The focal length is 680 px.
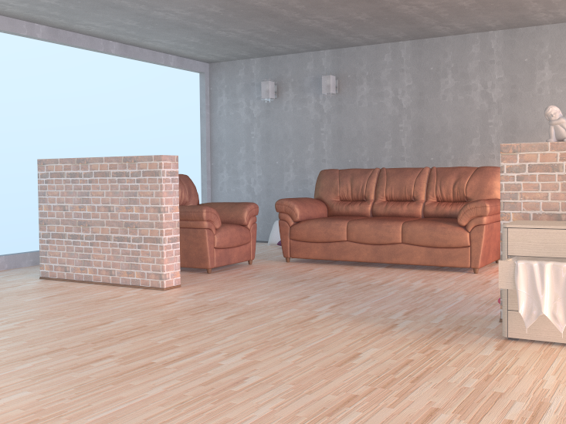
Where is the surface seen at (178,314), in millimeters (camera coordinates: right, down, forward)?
(-667, 659, 4397)

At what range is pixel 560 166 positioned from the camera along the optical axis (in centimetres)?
385

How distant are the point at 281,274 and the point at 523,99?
11.2ft

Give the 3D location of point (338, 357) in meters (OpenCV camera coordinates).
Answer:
(0.27, 0.70, 3.32)

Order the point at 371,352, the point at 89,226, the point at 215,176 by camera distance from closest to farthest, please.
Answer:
the point at 371,352, the point at 89,226, the point at 215,176

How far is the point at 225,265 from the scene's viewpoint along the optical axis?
647 centimetres

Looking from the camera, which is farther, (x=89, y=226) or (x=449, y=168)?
(x=449, y=168)

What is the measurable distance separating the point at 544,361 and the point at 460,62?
5.20 m

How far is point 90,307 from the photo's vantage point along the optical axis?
185 inches

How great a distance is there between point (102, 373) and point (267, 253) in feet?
15.9

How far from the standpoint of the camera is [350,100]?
845 cm

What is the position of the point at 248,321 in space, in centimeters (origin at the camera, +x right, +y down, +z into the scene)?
(-21, 67, 416)

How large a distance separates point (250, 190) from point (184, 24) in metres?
2.81

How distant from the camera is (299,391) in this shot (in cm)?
280

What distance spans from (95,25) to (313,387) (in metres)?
5.42

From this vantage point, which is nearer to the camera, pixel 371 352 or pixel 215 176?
pixel 371 352

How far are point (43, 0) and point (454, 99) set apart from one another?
4.48 meters

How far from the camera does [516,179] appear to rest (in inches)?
156

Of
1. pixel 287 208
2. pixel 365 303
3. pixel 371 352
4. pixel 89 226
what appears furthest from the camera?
pixel 287 208

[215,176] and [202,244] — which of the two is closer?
[202,244]

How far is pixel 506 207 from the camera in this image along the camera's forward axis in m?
4.01

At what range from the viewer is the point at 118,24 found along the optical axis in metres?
7.03

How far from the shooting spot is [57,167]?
19.3 ft
